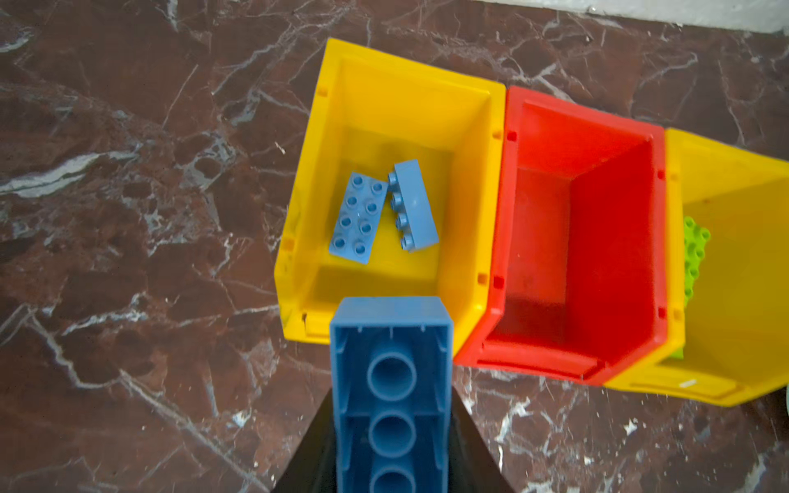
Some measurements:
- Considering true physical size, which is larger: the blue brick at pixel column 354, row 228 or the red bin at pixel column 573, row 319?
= red bin
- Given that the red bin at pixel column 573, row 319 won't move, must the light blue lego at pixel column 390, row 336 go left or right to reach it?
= right
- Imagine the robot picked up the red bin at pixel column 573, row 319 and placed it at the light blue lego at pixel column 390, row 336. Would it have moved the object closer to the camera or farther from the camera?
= closer
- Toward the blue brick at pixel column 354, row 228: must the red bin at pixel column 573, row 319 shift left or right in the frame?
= left
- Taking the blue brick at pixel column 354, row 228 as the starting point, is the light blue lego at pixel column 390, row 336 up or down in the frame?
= down
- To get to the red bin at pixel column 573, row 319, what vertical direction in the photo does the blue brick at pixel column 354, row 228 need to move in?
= down
